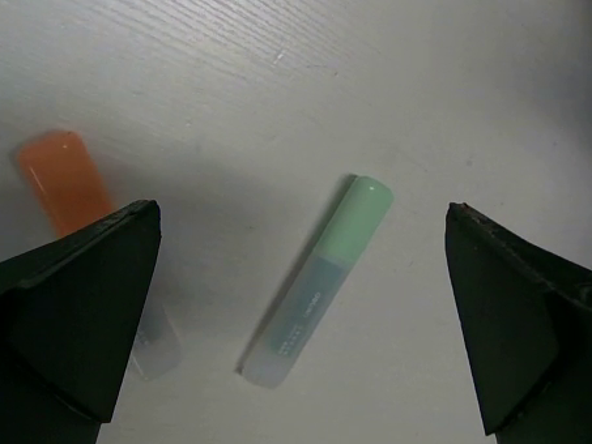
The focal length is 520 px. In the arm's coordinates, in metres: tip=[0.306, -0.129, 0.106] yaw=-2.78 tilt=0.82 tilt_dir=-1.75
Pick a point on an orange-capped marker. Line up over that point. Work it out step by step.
Orange-capped marker: at (56, 163)
Where the gripper would land: (208, 156)
Gap right in the image ≈ -0.061 m
Gap up in the image ≈ 0.005 m
Image right, in the arm's axes = (cos(yaw), sin(yaw)) = (cos(-2.78), sin(-2.78)) = (-0.935, -0.354)
Image up, in the arm's axes = (-sin(yaw), cos(yaw)) = (0.354, -0.935)
Move = gap right × image right + gap up × image up = -0.061 × (-0.935, -0.354) + 0.005 × (0.354, -0.935) = (0.059, 0.017) m
New position = tip + move = (0.306, -0.129) + (0.059, 0.017) = (0.365, -0.112) m
Length of the move = √(0.059² + 0.017²) = 0.061 m
Lined up before moving (within 0.02 m)? 0.061 ≥ 0.02, so no
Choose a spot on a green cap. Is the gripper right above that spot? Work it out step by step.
Green cap: at (346, 235)
Where the gripper would land: (208, 156)
Gap right in the image ≈ 0.062 m
Gap up in the image ≈ -0.044 m
Image right, in the arm's axes = (cos(yaw), sin(yaw)) = (cos(-2.78), sin(-2.78)) = (-0.935, -0.354)
Image up, in the arm's axes = (-sin(yaw), cos(yaw)) = (0.354, -0.935)
Move = gap right × image right + gap up × image up = 0.062 × (-0.935, -0.354) + (-0.044) × (0.354, -0.935) = (-0.074, 0.019) m
New position = tip + move = (0.306, -0.129) + (-0.074, 0.019) = (0.232, -0.110) m
Length of the move = √((-0.074)² + 0.019²) = 0.076 m
Lined up (within 0.02 m)? 0.076 ≥ 0.02, so no
